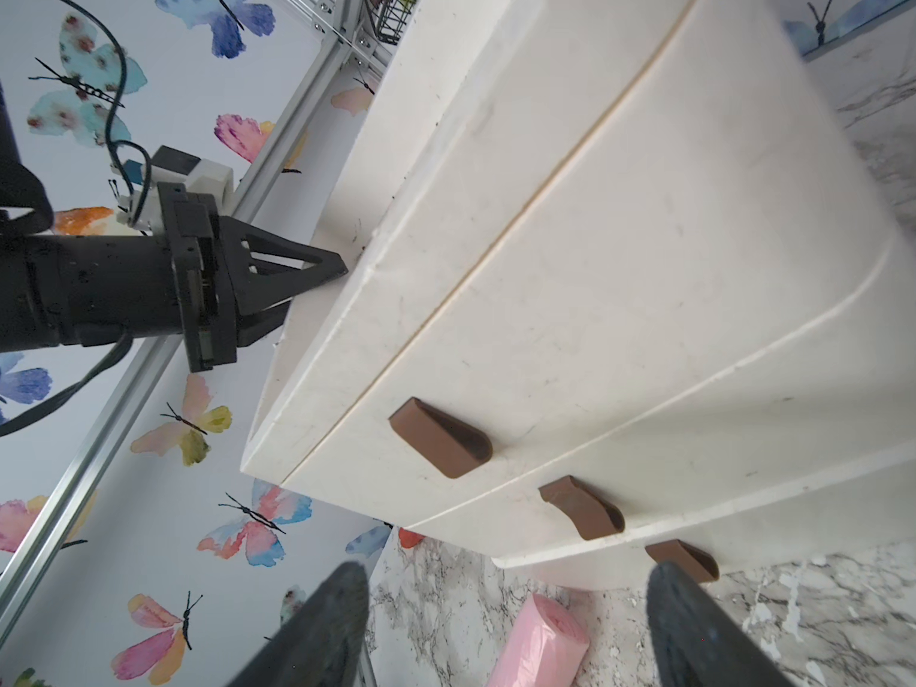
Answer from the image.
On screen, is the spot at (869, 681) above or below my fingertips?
Below
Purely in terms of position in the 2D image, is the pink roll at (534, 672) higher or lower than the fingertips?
Lower
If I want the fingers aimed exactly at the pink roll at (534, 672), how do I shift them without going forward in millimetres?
Right by 25 mm, down by 205 mm
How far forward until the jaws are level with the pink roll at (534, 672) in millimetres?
89 mm
